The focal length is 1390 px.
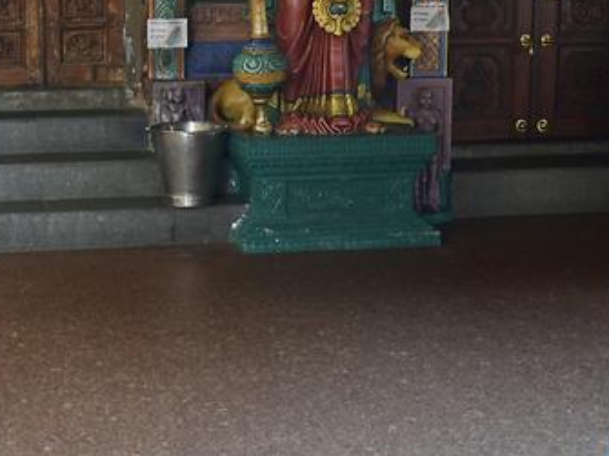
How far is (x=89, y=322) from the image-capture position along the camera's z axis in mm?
6135

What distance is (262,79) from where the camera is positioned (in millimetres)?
7620

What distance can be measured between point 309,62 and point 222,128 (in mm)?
626

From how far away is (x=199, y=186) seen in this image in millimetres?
7592

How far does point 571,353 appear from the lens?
595 cm

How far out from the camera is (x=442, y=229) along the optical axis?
324 inches

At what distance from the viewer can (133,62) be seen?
827 cm

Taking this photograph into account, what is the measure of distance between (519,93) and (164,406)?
468cm

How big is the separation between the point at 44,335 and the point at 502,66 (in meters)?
4.23

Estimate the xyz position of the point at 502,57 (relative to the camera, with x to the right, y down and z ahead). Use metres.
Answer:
(1.26, -1.10, 9.10)

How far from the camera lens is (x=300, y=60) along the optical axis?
25.6 feet

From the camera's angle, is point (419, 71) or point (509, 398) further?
point (419, 71)

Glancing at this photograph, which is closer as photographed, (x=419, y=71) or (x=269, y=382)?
(x=269, y=382)

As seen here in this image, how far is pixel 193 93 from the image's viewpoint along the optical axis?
8.11m

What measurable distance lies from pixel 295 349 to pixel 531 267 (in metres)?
1.92

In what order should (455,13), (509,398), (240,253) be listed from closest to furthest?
(509,398), (240,253), (455,13)

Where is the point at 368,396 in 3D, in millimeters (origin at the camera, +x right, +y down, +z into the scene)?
(230, 627, 5344)

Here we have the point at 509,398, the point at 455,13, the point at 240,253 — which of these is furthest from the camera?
the point at 455,13

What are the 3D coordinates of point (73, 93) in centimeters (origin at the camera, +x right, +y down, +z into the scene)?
(-138, -80, 825)

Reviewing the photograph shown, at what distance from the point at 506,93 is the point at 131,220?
2.87 m

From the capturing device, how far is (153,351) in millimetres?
5780

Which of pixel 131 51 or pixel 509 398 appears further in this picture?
pixel 131 51

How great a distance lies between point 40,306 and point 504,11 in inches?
159
